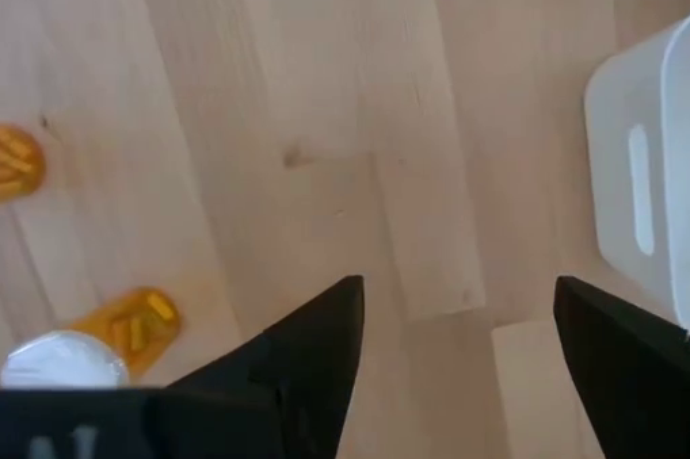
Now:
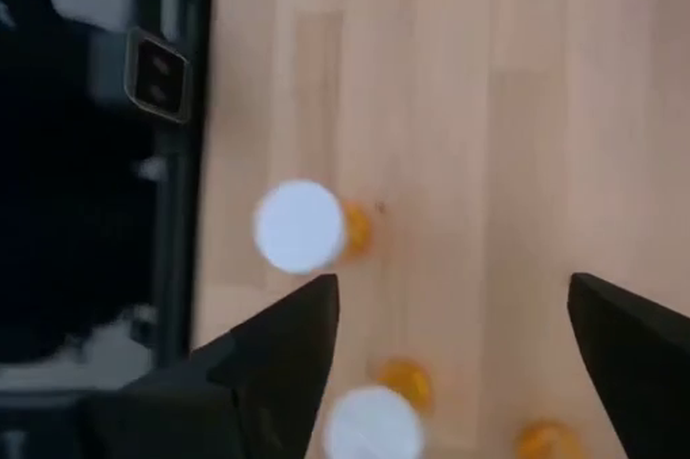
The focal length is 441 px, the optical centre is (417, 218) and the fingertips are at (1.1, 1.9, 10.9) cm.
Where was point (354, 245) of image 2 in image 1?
[21, 176]
